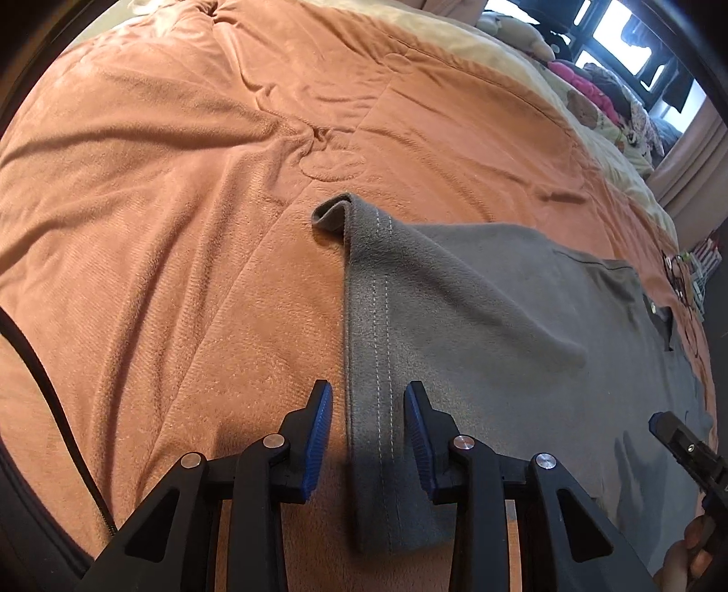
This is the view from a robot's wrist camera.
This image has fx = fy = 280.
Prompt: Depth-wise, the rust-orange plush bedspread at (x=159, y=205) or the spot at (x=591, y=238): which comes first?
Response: The rust-orange plush bedspread at (x=159, y=205) is closer to the camera.

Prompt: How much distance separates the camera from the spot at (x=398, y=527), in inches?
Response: About 3.5 in.

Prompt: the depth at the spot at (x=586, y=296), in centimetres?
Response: The camera is 19.1 cm from the spot at (x=586, y=296).

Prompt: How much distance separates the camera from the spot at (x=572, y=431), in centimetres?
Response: The camera is 12.6 cm from the spot at (x=572, y=431).

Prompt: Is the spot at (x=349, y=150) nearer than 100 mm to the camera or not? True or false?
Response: False

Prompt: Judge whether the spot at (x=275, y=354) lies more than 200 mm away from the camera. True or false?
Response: False

